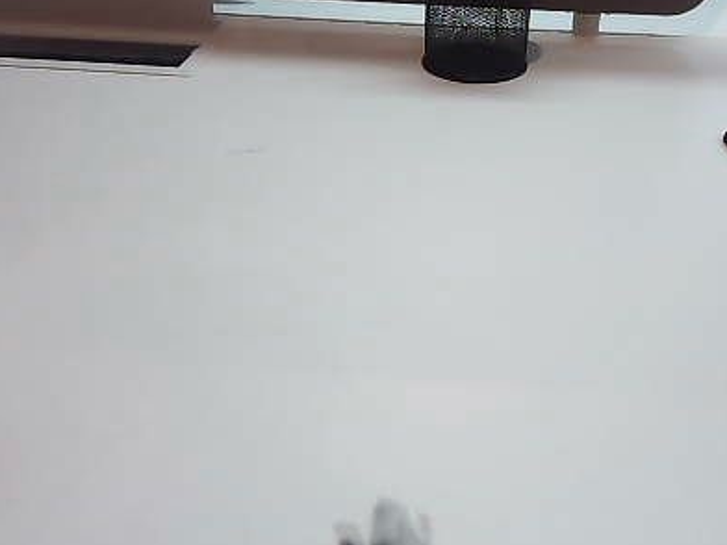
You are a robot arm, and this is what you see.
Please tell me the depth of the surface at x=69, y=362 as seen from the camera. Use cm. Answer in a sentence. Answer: From the lens, the surface at x=69, y=362 is about 36.6 centimeters away.
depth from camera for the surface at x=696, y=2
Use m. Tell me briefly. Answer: The surface at x=696, y=2 is at a depth of 0.686 meters.
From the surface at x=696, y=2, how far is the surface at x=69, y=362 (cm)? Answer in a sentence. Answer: A straight line from the surface at x=696, y=2 to the surface at x=69, y=362 would be 57.9 centimeters long.
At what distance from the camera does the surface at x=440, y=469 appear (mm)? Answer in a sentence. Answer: The range from the camera to the surface at x=440, y=469 is 307 millimeters.
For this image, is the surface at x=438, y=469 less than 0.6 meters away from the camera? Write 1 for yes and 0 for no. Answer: 1
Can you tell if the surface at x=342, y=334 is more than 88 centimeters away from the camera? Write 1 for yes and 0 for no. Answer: 0
